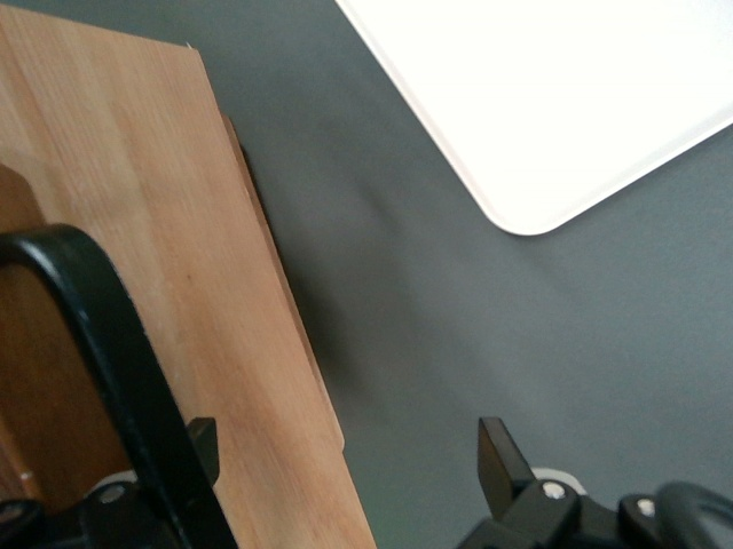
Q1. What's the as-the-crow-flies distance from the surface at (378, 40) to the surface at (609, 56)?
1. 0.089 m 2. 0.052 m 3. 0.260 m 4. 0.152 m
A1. 4

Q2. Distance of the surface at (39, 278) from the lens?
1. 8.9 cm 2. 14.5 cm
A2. 1

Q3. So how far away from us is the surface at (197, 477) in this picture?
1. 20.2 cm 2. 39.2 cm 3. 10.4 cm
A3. 3

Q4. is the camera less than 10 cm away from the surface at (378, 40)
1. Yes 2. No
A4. 2

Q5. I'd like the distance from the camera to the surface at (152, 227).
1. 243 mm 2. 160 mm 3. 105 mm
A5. 2

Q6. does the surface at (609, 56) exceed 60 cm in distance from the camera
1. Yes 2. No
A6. 2

